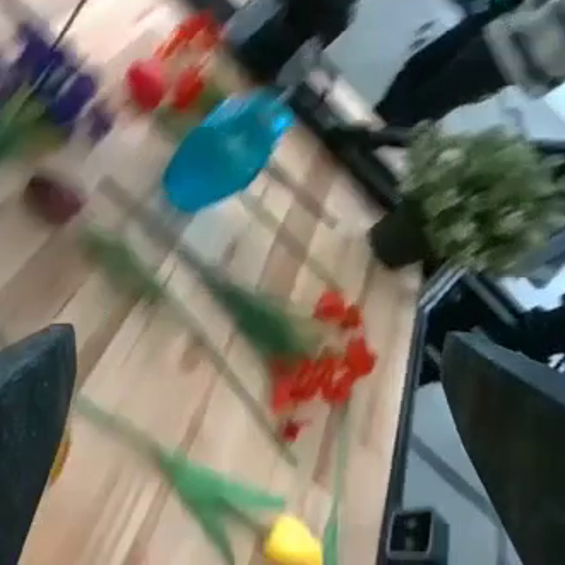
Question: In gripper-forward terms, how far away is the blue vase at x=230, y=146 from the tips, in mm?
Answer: The blue vase at x=230, y=146: 382 millimetres.

